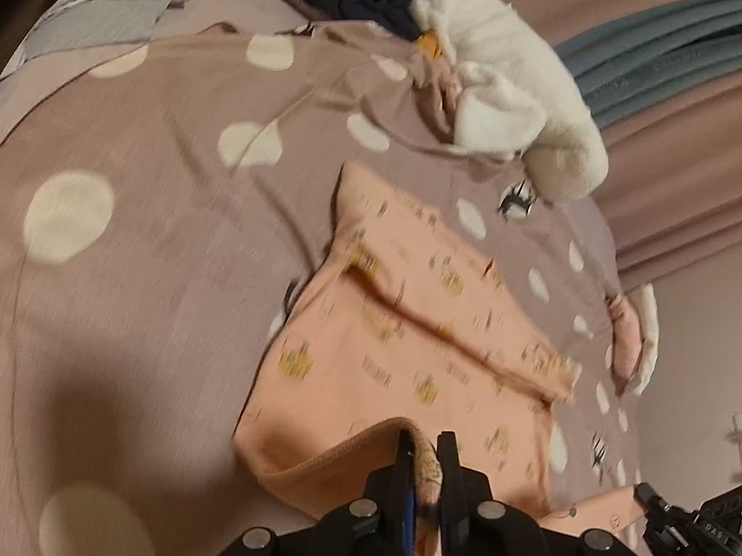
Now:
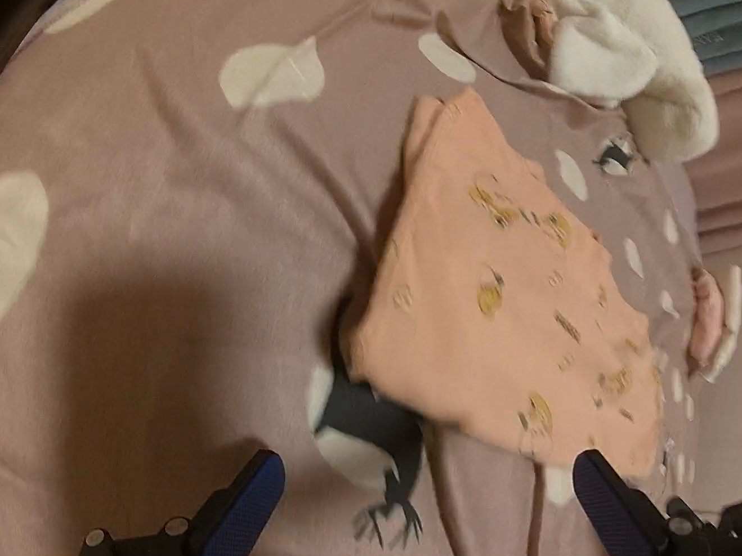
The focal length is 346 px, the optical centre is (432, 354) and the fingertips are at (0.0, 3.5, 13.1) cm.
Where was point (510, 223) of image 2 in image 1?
[410, 253]
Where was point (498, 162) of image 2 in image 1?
[403, 211]
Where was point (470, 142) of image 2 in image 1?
[381, 196]
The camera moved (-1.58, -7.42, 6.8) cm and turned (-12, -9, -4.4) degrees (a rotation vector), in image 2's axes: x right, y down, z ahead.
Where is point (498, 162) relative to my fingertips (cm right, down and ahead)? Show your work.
Match in image 1: (403, 211)
Lens distortion: too large to triangulate
Estimated depth ≈ 21.6 cm
Right of the camera ≈ 4.7 cm
Down from the camera ≈ -13.7 cm
Offset = (right, down, depth) - fingertips = (4.7, -13.7, 21.6) - (0.0, 3.5, 13.1) = (4.7, -17.2, 8.5) cm
Would closing now pinch that exact spot? no
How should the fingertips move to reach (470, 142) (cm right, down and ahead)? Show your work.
Match in image 1: (381, 196)
Lens distortion: too large to triangulate
Estimated depth ≈ 20.0 cm
Right of the camera ≈ 2.6 cm
Down from the camera ≈ -14.3 cm
Offset = (right, down, depth) - fingertips = (2.6, -14.3, 20.0) - (0.0, 3.5, 13.1) = (2.6, -17.8, 6.9) cm
Would closing now pinch that exact spot? no
